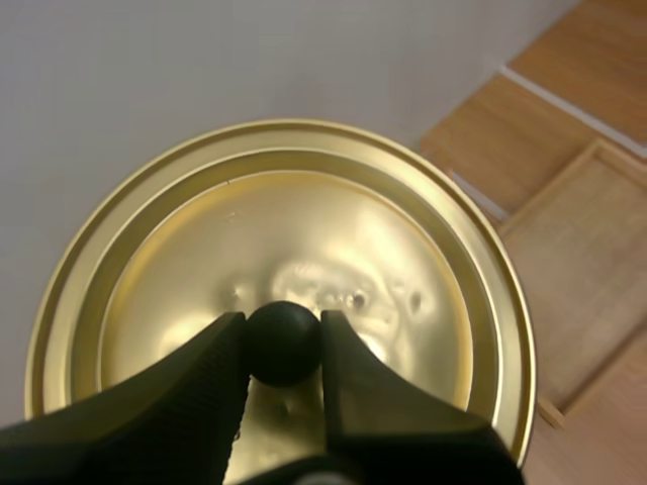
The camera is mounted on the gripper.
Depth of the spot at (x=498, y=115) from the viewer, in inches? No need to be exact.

19 inches.

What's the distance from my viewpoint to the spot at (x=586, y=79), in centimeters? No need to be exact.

48 centimeters.

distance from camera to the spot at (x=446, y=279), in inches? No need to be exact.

6 inches.

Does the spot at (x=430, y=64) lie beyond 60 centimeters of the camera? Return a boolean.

False

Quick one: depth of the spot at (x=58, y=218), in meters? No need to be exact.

0.22 meters.

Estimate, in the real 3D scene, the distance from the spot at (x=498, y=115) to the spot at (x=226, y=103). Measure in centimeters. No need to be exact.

36 centimeters.

